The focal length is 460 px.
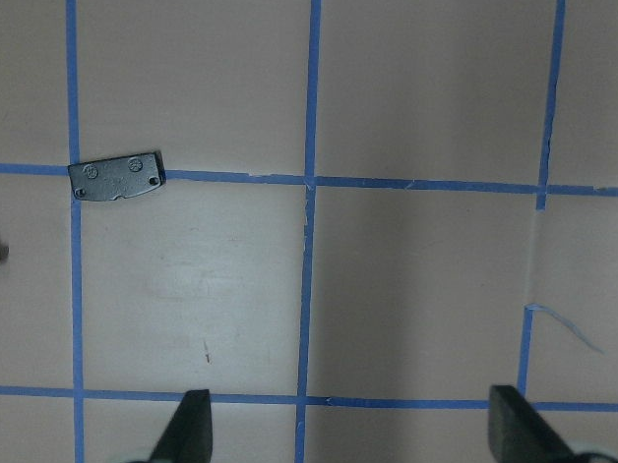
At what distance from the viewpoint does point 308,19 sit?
1.486 feet

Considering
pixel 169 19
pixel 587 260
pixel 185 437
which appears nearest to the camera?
pixel 185 437

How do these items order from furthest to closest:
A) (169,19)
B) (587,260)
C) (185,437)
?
(587,260) → (169,19) → (185,437)

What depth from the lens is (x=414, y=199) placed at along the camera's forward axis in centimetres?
47.5

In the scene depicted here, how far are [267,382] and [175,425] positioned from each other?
1.278ft

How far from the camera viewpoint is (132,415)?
1.629ft

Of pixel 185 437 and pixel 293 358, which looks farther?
pixel 293 358

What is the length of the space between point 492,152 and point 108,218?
402 mm

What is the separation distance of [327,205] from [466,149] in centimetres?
15.5

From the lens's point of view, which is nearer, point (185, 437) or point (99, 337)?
point (185, 437)

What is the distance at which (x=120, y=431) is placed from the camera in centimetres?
49.8

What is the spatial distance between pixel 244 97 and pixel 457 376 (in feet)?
1.224

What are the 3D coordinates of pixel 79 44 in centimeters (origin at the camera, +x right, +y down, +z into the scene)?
(-22.7, -18.5, 45.2)

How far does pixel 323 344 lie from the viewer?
1.610ft

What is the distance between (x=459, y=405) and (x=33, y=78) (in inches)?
22.07

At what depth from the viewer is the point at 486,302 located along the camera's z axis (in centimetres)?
48.8

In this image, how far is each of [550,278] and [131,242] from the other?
445 mm

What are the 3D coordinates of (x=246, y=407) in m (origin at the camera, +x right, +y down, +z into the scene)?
(-0.068, 0.192, 0.498)

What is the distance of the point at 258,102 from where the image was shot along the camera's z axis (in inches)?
18.17

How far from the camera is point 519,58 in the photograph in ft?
1.510

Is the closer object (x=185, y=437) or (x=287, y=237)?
(x=185, y=437)

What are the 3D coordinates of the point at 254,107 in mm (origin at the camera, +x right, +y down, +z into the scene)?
(-55, -125, 462)

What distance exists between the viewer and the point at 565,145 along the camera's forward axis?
0.471 meters
